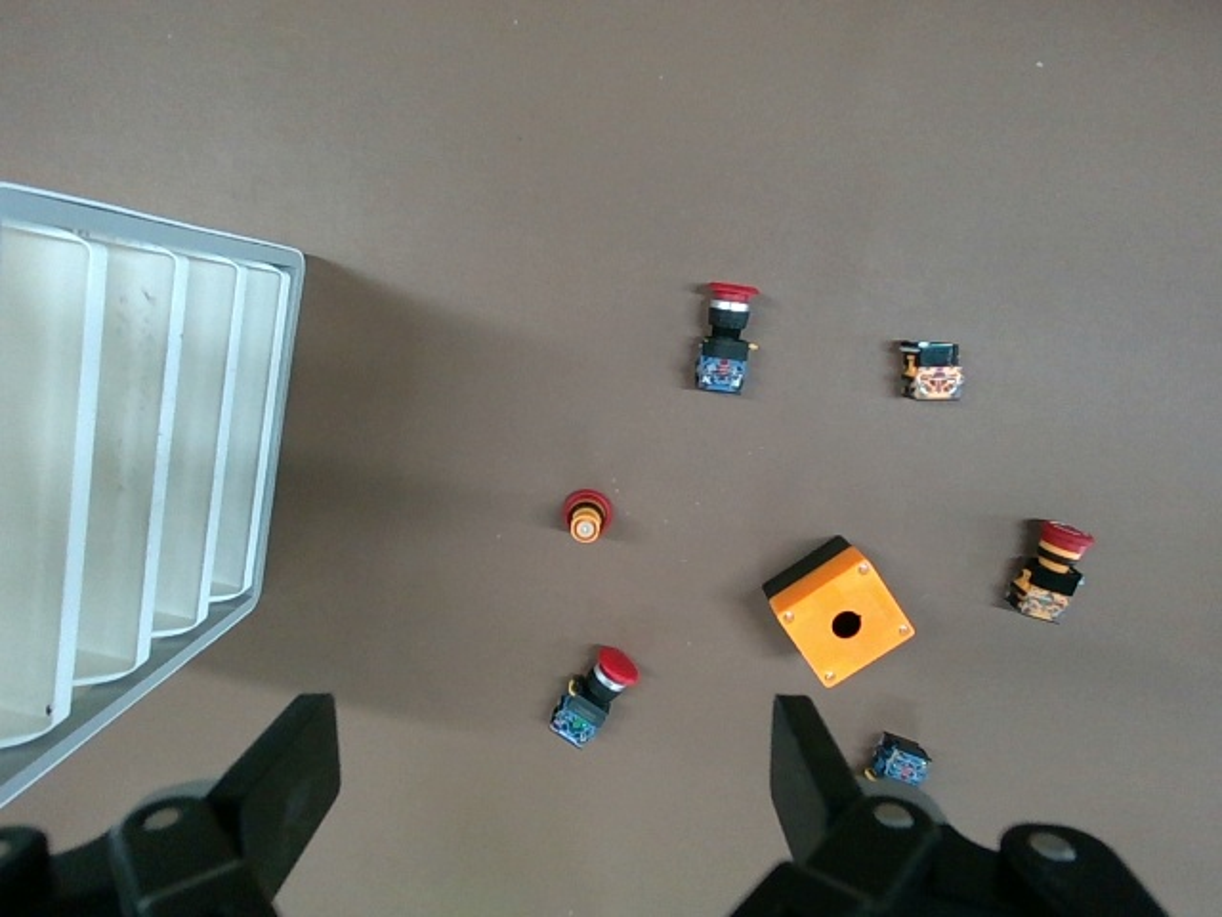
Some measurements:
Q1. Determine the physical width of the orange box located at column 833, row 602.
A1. I'd put it at 0.077m.

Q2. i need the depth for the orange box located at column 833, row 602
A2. 0.535m from the camera.

